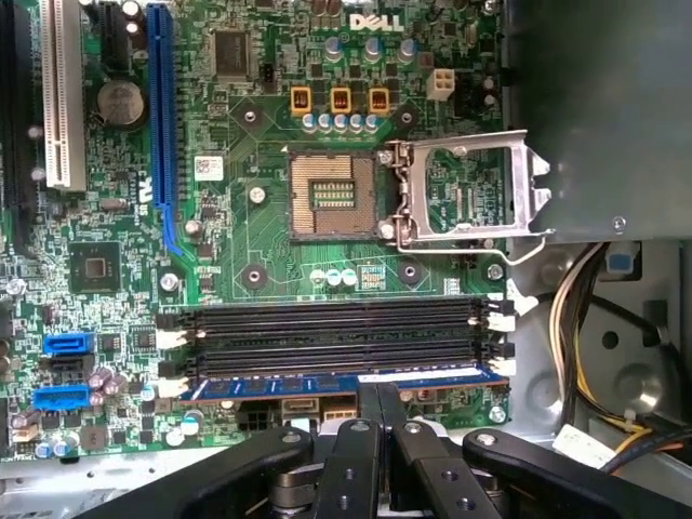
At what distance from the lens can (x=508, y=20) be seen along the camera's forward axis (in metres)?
0.215

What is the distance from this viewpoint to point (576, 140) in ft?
0.558

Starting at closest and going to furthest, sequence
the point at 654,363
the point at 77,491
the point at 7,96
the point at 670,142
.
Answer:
1. the point at 670,142
2. the point at 7,96
3. the point at 77,491
4. the point at 654,363

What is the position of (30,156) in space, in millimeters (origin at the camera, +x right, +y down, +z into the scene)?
(-137, -47, 183)

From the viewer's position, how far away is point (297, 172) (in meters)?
0.201

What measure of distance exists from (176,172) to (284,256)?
0.206ft

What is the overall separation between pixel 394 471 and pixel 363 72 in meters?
0.174

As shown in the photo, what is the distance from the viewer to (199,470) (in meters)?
0.091

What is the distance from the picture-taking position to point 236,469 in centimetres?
9.2

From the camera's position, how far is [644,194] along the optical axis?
137 millimetres

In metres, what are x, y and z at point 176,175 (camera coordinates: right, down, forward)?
(-0.078, -0.041, 0.195)

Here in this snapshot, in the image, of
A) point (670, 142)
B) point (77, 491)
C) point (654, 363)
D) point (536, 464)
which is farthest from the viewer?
point (654, 363)

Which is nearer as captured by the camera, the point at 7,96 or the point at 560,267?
the point at 7,96

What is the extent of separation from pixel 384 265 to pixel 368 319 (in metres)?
0.027

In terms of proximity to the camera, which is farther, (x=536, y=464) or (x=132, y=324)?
(x=132, y=324)

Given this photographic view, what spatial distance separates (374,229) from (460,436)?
0.371 ft

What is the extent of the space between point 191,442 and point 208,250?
0.091m

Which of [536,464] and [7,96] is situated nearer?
[536,464]

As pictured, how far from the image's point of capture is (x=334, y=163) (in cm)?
20.3

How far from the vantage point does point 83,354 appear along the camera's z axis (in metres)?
0.190

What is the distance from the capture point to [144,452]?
0.654ft

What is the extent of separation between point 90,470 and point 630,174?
263 millimetres

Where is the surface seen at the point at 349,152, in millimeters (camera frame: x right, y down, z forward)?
(1, -53, 203)
